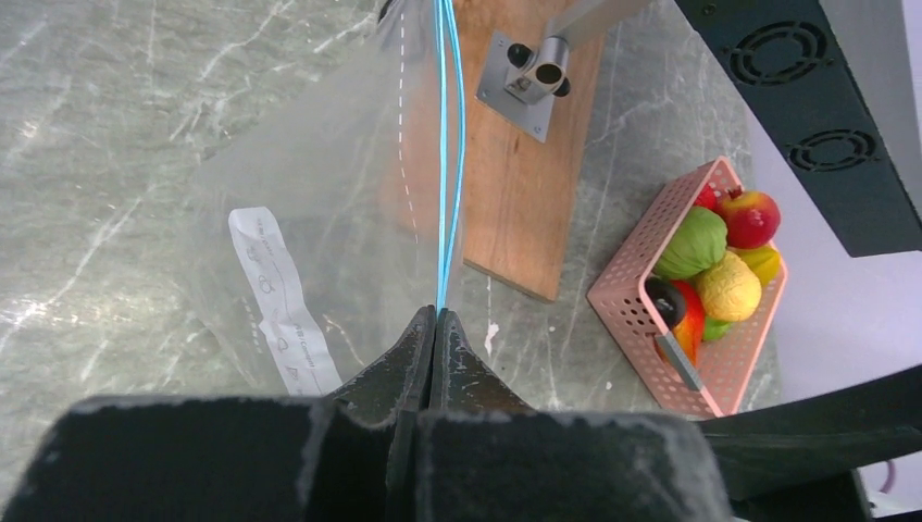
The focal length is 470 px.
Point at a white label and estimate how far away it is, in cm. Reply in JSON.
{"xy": [289, 326], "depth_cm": 36.8}
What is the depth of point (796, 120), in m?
0.24
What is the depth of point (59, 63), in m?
0.32
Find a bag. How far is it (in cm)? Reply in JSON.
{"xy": [324, 233], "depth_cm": 39.6}
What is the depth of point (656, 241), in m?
0.54
